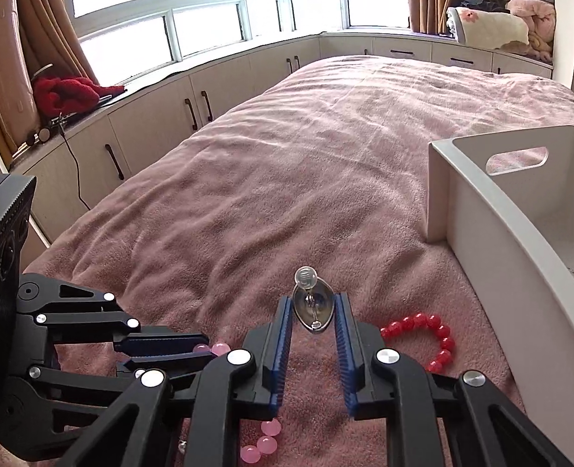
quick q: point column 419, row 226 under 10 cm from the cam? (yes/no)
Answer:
No
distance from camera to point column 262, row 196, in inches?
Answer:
11.9 in
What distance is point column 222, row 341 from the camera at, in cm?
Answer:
19.5 cm
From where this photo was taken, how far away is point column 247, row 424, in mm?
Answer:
149 mm
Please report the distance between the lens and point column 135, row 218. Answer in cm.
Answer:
31.8 cm
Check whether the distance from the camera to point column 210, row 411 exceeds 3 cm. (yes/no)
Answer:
Yes
